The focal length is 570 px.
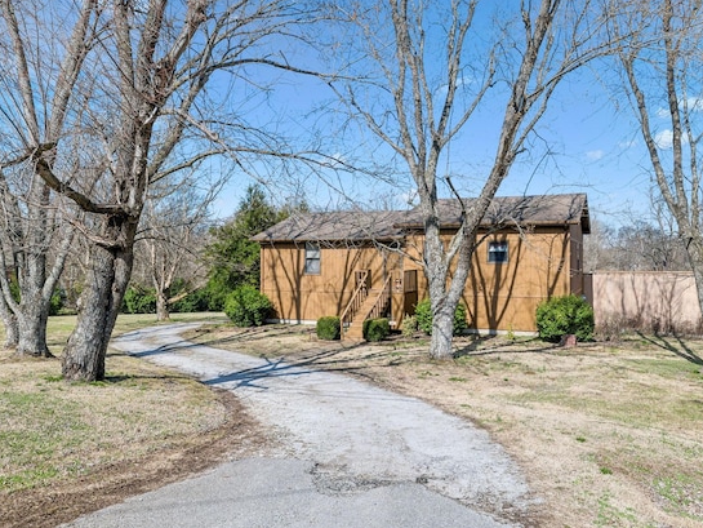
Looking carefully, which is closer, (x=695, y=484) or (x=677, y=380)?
(x=695, y=484)

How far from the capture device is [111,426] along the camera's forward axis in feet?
21.1

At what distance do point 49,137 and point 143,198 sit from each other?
4.53 ft

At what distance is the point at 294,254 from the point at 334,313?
2.73 metres

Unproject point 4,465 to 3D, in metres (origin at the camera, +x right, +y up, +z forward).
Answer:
(-2.97, -1.72, 4.99)

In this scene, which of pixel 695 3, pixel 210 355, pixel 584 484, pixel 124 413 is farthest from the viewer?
pixel 210 355

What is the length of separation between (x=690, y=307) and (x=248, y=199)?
21.6m

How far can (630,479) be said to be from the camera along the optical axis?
16.7 feet

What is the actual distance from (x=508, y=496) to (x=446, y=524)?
0.89 meters

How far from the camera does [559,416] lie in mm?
7747

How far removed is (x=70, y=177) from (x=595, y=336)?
49.0 feet

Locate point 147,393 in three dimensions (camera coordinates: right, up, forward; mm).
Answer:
(-2966, -1880, 8423)

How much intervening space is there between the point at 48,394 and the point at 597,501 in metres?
6.86

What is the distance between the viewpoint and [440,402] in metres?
8.62

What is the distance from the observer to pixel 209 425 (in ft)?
22.7

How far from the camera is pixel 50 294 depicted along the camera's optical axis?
41.2 ft

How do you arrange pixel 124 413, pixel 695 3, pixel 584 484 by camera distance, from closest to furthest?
1. pixel 584 484
2. pixel 124 413
3. pixel 695 3

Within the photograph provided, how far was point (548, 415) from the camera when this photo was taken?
782 cm

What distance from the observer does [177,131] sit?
8.05 metres

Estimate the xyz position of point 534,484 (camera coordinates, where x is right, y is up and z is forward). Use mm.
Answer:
(1598, -1923, 4919)

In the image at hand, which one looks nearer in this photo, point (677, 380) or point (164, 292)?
point (677, 380)

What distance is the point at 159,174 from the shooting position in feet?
27.4

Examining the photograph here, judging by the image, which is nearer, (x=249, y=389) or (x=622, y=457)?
(x=622, y=457)
